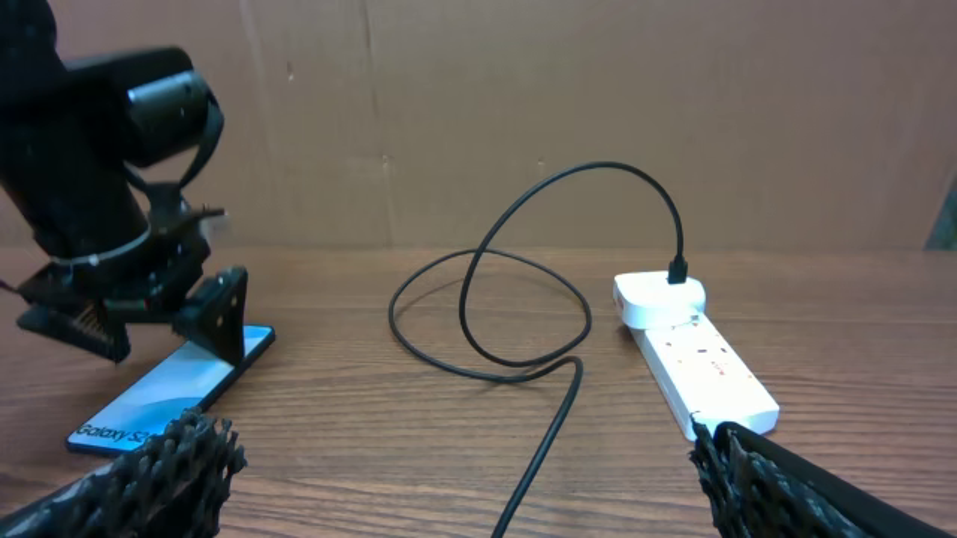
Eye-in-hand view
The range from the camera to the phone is 40 centimeters.
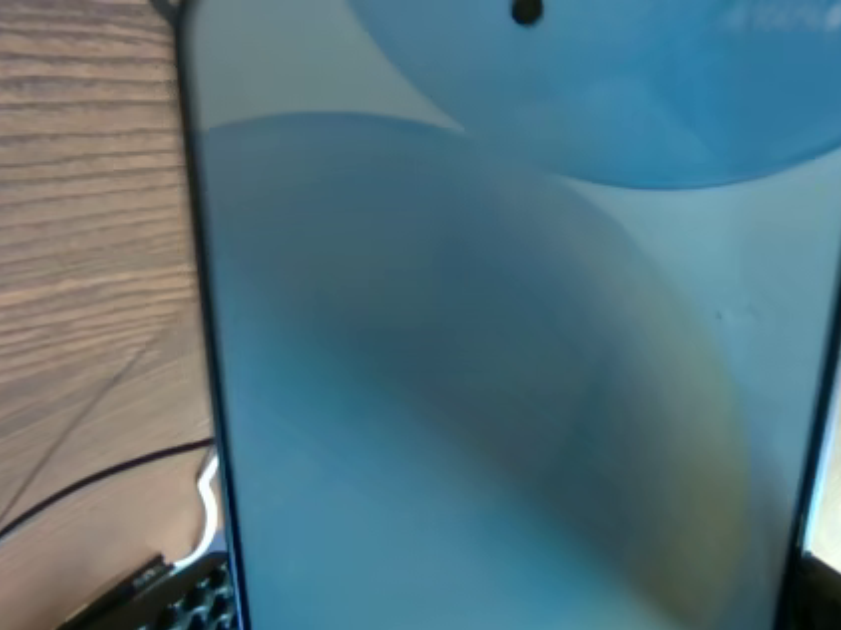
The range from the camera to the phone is 7 centimeters.
